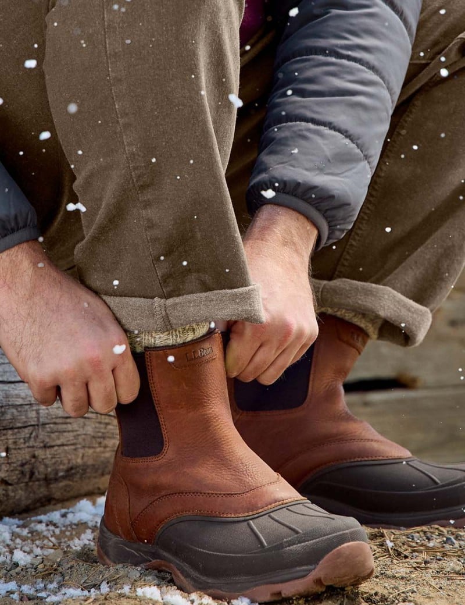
Please estimate how far the leather boot upper at column 190, row 451 lies from the ribbed sock at column 165, row 337. Answer: 126 mm
I'd like to know the distance between the brown leather boot at column 214, row 494 and the rolled pant cuff at column 188, row 309. Answer: 199 mm
How far is the rolled pant cuff at column 188, row 309 from me, looking through this camera? Answer: 1033 mm
What's the depth to the brown leather boot at column 214, row 494? Answer: 1081 mm
What distance is the black rubber sole at column 257, row 587 from the camera at? Answer: 1037 mm
